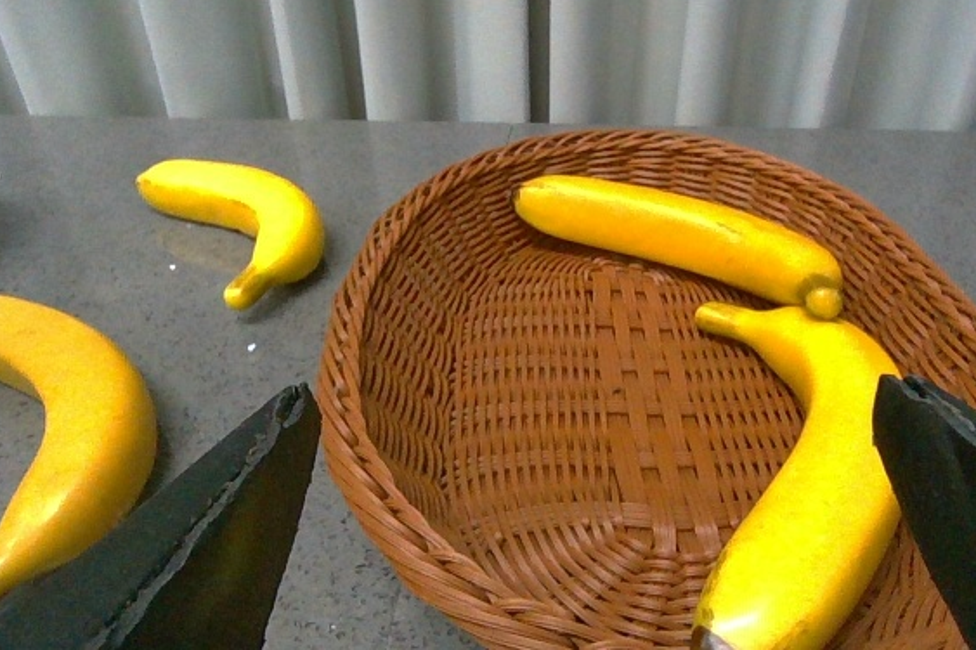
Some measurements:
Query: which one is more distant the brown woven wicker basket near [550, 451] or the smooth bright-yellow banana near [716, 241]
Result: the smooth bright-yellow banana
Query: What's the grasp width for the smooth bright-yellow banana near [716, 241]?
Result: approximately 0.039 m
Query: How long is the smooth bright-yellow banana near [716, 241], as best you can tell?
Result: approximately 0.180 m
